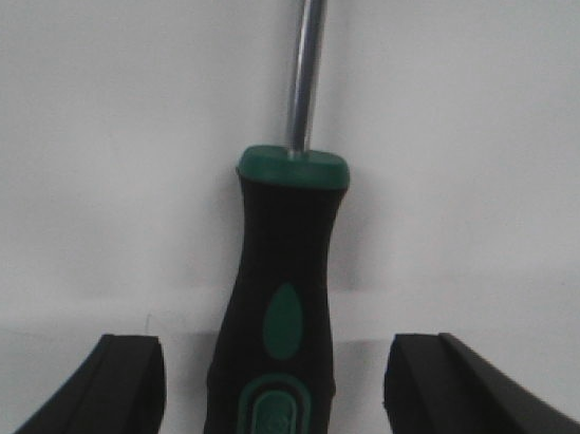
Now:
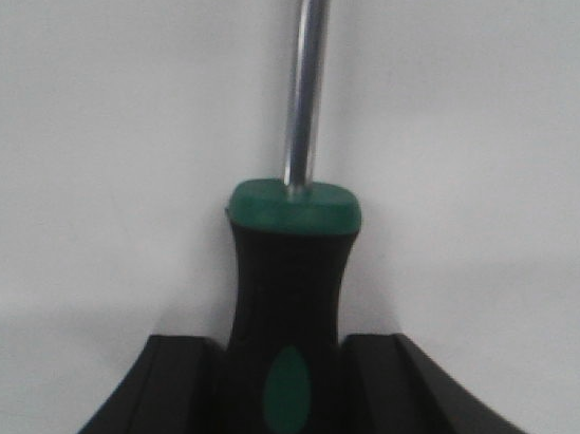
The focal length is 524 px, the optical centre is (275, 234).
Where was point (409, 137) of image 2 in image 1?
[363, 89]
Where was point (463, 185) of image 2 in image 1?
[409, 131]
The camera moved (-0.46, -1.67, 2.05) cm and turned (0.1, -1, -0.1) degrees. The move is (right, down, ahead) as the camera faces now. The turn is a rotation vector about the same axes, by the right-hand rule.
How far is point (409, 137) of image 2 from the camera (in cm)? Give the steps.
Same point in image 1: (363, 89)
Lens distortion: small
Without the rotation = (363, 89) rotated by (-0.1, 1, 0.1) degrees = (373, 90)
Disparity in y = 90 − 137 = -47 px
Pixels from centre = 90 − 234 = -144 px
Depth = (focal length × move down − pixels from centre × move ahead) ÷ disparity = (524 × (-1.67) − (-144) × 2.05) ÷ (-47) = (-875.08 − (-295.2)) ÷ (-47) = -579.88 ÷ (-47) = 12.3 cm
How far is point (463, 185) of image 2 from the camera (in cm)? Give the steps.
Same point in image 1: (409, 131)
Lens distortion: small
Without the rotation = (409, 131) rotated by (-0.1, 1, 0.1) degrees = (419, 132)
Disparity in y = 132 − 185 = -53 px
Pixels from centre = 132 − 234 = -102 px
Depth = (focal length × move down − pixels from centre × move ahead) ÷ disparity = (524 × (-1.67) − (-102) × 2.05) ÷ (-53) = (-875.08 − (-209.1)) ÷ (-53) = -665.98 ÷ (-53) = 12.6 cm
